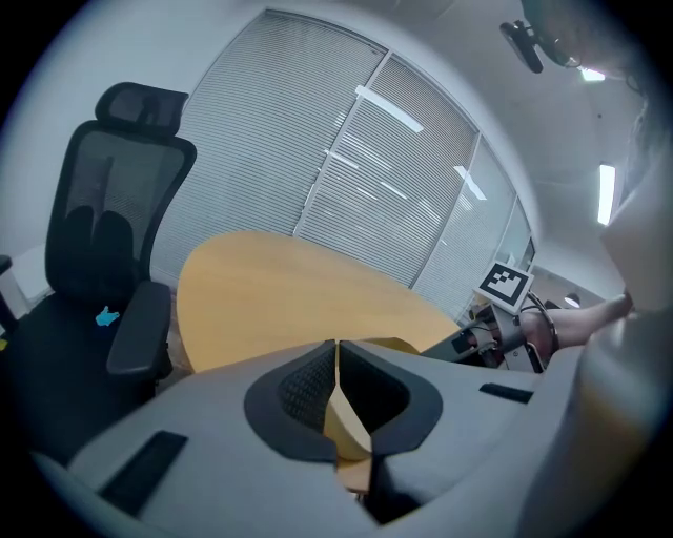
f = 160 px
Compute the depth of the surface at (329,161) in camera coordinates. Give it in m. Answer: 0.962
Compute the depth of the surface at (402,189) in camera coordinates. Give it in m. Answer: 1.132
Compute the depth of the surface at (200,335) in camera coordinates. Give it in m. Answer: 0.142
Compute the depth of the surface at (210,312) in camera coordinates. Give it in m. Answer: 0.179
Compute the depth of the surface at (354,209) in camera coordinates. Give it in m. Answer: 1.119
